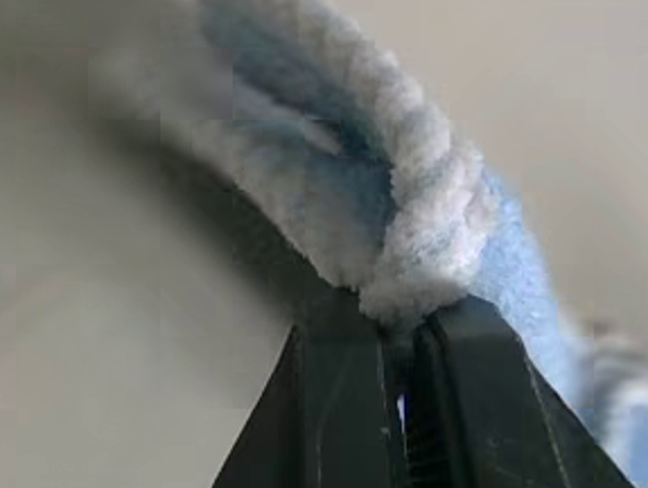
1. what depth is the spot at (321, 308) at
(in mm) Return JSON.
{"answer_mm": 85}
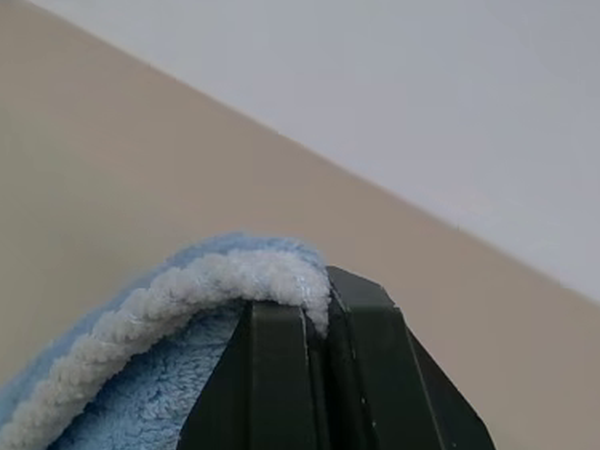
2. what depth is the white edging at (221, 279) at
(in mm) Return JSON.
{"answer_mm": 84}
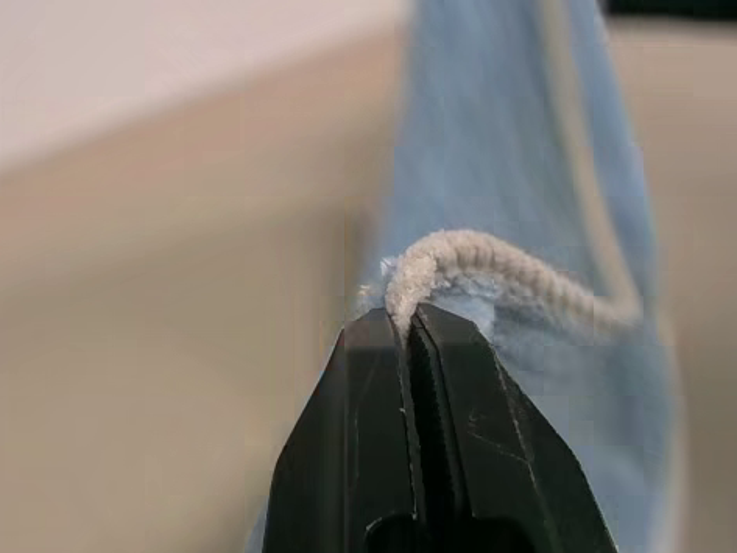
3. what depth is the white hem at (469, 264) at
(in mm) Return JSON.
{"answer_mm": 120}
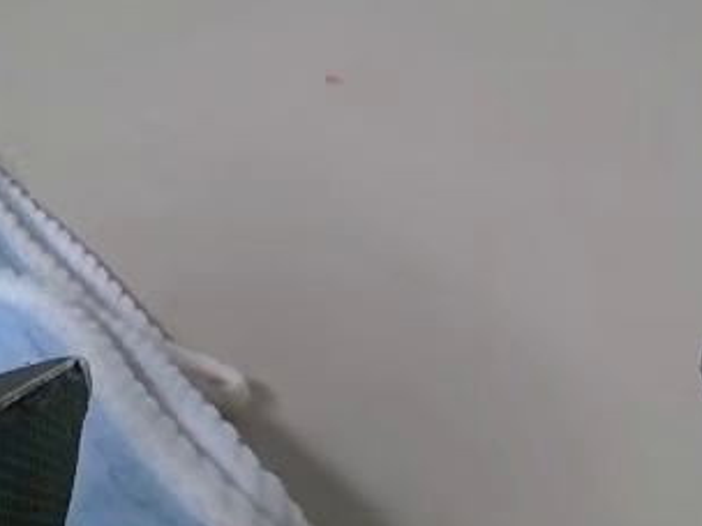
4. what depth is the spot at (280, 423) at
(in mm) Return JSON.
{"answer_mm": 193}
